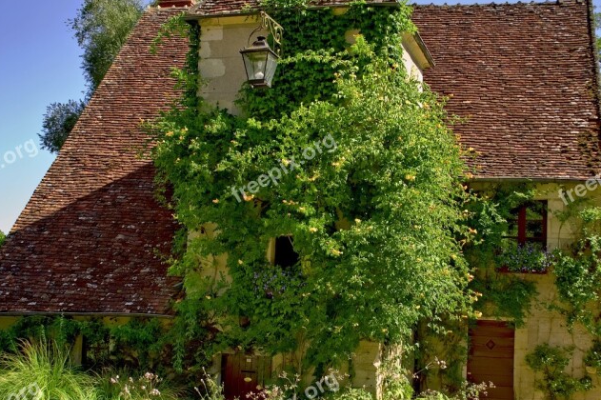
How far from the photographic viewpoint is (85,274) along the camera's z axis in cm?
1446

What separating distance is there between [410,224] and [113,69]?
10.4 meters

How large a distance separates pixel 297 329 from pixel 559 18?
35.6ft

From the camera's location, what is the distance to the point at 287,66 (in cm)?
1369

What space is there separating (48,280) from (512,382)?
31.3 feet

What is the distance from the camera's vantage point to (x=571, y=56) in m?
16.9

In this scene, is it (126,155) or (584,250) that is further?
(126,155)

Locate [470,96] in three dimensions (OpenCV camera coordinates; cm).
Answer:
(387, -236, 1656)

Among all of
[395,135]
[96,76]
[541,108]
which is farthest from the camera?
[96,76]

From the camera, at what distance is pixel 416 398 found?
12779 mm

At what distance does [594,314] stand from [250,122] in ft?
25.1

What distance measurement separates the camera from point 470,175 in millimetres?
14020

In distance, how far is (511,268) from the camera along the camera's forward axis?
46.6 ft

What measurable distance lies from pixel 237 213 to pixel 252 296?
1510 mm

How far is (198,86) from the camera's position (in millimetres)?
14463

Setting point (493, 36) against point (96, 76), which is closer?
point (493, 36)

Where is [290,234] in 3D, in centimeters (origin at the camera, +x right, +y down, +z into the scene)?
(-17, 61, 1277)

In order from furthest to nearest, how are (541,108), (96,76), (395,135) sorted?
(96,76)
(541,108)
(395,135)

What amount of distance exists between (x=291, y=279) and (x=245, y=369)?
2.33 m

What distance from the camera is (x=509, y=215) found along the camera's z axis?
1454 cm

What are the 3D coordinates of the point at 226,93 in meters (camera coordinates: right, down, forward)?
(-1.46, -2.09, 14.34)

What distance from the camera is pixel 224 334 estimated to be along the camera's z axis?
1322 centimetres

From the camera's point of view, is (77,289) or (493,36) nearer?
(77,289)
